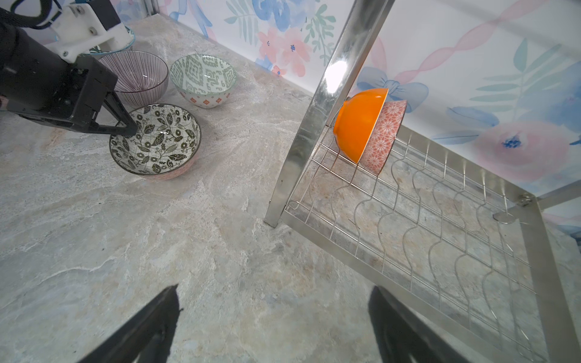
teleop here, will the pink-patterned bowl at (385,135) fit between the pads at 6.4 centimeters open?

Yes.

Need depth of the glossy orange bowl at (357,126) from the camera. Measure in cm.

30 centimeters.

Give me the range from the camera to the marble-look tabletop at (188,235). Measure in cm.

28 centimeters.

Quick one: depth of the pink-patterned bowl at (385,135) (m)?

0.29 meters.

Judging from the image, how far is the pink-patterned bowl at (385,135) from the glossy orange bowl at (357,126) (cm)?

4 centimeters.

